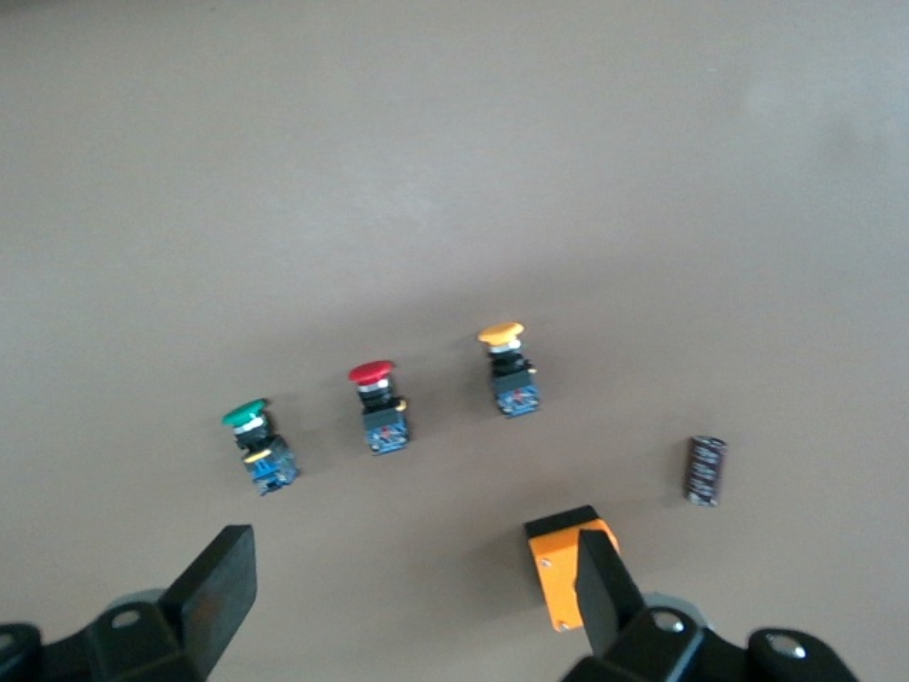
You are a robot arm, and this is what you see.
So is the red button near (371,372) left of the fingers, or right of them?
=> left
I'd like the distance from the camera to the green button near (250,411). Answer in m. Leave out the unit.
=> 0.476
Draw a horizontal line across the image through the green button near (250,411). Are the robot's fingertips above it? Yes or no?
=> no
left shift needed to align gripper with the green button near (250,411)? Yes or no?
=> yes
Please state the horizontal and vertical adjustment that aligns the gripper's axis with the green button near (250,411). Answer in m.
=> left by 0.166, down by 0.035
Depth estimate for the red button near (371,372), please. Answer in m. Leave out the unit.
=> 0.478
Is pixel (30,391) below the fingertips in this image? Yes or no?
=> no
